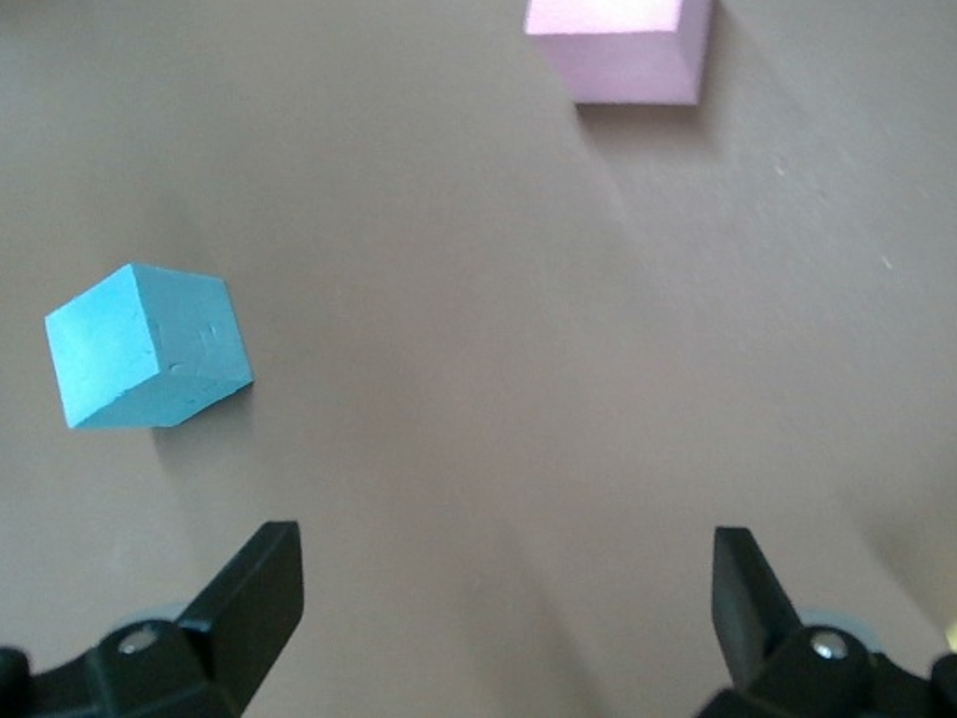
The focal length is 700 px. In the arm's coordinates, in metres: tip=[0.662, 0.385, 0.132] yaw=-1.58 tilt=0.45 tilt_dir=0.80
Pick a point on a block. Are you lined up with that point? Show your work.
Block: pixel (147, 348)
Spot straight below the gripper: (640, 486)
Error right in the image ≈ -0.214 m
Error up in the image ≈ 0.062 m
Image right, in the arm's axes = (cos(yaw), sin(yaw)) = (cos(-1.58), sin(-1.58)) = (-0.009, -1.000)
Image up, in the arm's axes = (-sin(yaw), cos(yaw)) = (1.000, -0.009)
Move = error right × image right + error up × image up = -0.214 × (-0.009, -1.000) + 0.062 × (1.000, -0.009) = (0.064, 0.213) m
New position = tip + move = (0.662, 0.385) + (0.064, 0.213) = (0.726, 0.598) m
Distance to move = √(0.064² + 0.213²) = 0.222 m
Lined up (within 0.02 m)? 0.222 ≥ 0.02, so no
